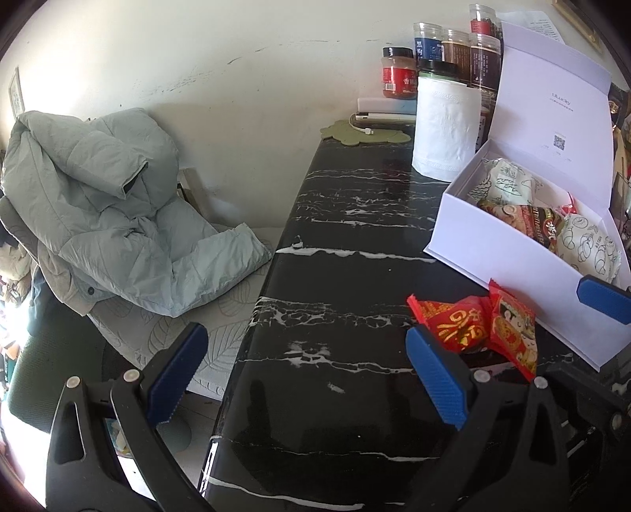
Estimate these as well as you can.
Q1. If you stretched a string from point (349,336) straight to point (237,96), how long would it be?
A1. 22.5 inches

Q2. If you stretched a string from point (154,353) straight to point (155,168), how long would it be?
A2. 17.4 inches

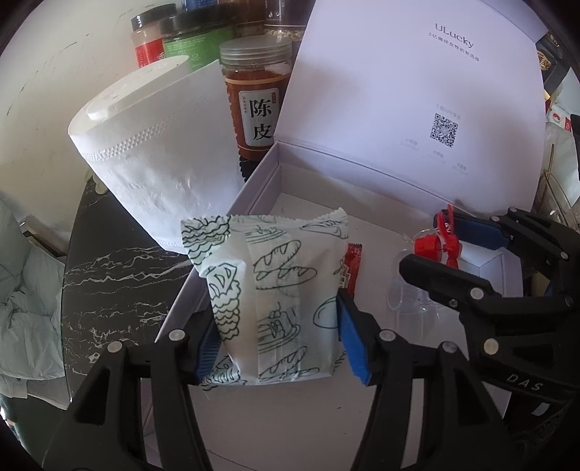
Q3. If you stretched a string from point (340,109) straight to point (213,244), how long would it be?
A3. 4.6 inches

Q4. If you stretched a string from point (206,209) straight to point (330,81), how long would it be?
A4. 4.7 inches

